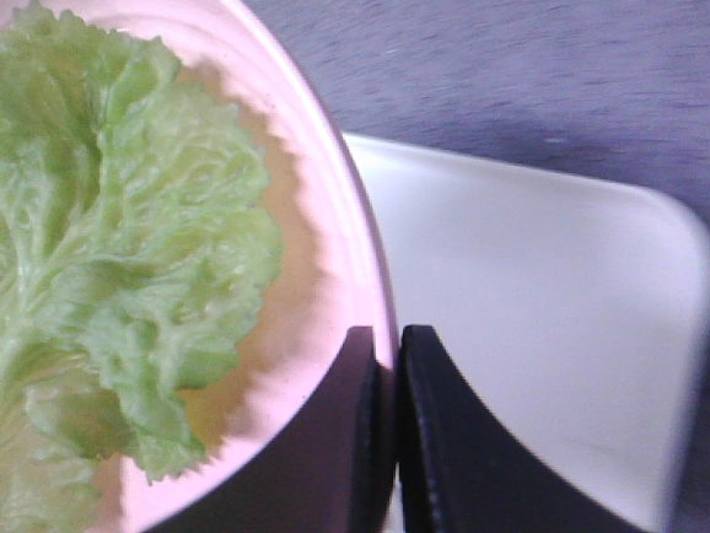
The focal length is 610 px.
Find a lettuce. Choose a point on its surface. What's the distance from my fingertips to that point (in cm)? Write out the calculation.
Where the fingertips would meet: at (392, 372), depth ≈ 12.0 cm
Lettuce: at (140, 245), depth ≈ 14.4 cm
Ahead = object depth - fingertip depth = 14.4 - 12.0 = 2.4 cm
Right of the fingertips ≈ -5.9 cm
Down from the fingertips ≈ -2.4 cm
Straight-line distance = √(ahead² + right² + down²) = √(2.4² + (-5.9)² + (-2.4)²) = 6.8 cm
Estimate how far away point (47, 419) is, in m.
0.147
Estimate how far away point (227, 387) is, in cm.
14.5
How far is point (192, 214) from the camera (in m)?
0.140
